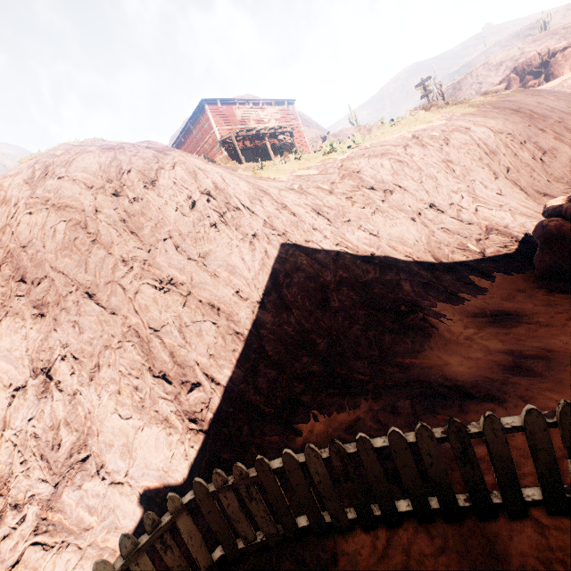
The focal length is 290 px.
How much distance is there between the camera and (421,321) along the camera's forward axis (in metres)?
5.59

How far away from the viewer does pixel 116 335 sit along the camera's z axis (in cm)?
517

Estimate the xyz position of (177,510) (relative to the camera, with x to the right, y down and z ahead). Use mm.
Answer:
(-1037, 2156, 2732)

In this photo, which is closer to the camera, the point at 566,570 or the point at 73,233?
the point at 566,570

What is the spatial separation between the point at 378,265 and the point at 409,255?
37.4 inches

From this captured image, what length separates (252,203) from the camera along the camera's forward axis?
7.02m

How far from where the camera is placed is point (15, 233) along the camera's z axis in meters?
6.62

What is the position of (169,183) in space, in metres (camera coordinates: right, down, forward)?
(-2.76, -2.42, 6.77)

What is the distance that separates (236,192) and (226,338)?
3.76 metres

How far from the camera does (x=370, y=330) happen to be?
18.0 ft

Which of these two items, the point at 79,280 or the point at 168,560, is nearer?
the point at 168,560

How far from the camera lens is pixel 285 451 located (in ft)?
8.79

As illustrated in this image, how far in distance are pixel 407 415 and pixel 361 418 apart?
618 millimetres

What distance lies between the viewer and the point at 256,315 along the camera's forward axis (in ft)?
18.6

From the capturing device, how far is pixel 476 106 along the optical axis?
12.8 meters

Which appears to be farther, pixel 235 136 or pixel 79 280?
pixel 235 136

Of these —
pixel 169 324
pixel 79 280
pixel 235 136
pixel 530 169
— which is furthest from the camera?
pixel 235 136

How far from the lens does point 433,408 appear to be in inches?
152

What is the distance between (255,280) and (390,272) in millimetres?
3134

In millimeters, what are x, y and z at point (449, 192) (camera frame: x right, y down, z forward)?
(4596, -2618, 8016)

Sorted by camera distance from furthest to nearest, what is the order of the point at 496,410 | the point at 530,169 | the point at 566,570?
the point at 530,169
the point at 496,410
the point at 566,570

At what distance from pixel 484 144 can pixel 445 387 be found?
8.75 m

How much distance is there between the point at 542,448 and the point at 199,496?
2.99 metres
